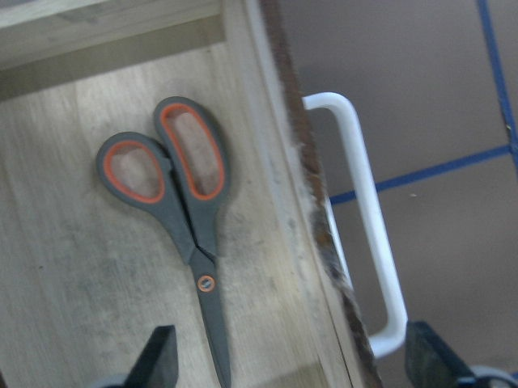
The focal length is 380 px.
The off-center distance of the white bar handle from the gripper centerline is 0.067 meters to the right.
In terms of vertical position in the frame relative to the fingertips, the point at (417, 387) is further down.
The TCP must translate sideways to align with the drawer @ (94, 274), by 0.119 meters to the left.
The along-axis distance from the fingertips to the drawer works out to 0.079 meters.
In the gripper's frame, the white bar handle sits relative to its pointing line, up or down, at 0.038 meters down.
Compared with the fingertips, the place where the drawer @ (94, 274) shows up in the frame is higher.
